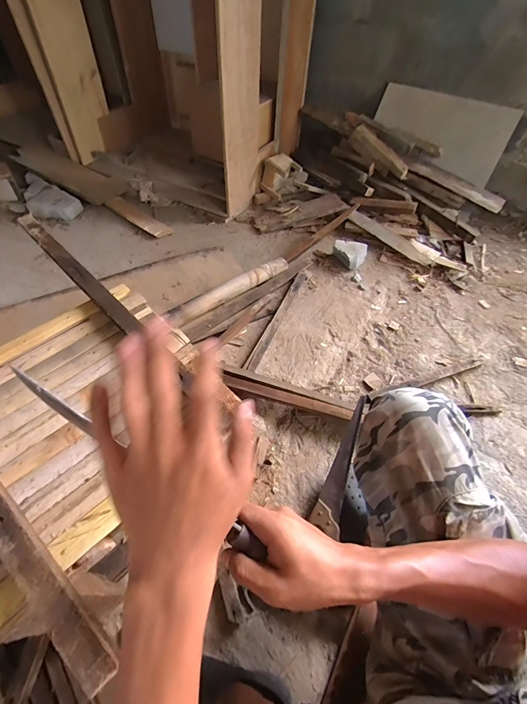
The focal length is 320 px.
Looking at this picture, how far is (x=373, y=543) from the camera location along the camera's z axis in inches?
19.61

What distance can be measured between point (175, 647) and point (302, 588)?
12.1 cm

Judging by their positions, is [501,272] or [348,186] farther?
[348,186]

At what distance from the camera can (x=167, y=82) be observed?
6.413 ft

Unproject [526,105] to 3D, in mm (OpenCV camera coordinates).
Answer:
(1333, -1248, 1621)

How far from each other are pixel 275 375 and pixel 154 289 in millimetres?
606

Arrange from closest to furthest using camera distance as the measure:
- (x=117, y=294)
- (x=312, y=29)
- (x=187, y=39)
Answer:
1. (x=117, y=294)
2. (x=312, y=29)
3. (x=187, y=39)

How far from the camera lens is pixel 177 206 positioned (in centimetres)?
152.7

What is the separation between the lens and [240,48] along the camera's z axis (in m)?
1.08

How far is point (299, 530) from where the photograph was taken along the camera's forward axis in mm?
299

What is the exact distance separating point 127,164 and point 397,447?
5.956 feet

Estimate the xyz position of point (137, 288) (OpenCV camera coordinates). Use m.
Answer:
(-0.481, -0.241, 1.220)

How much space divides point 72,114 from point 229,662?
7.171ft

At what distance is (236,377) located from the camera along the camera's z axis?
920 millimetres

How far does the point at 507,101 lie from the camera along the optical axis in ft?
5.11

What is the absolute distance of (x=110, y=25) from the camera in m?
1.56

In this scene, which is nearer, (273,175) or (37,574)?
(37,574)

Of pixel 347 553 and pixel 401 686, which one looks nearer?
pixel 347 553

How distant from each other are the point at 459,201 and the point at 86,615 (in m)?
1.92

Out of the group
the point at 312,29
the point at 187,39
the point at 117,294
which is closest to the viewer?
the point at 117,294

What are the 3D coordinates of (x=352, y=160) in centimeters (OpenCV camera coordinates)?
(44.2, -95.3, 159.0)

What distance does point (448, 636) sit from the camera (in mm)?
373

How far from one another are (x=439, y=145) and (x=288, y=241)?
2.731 ft
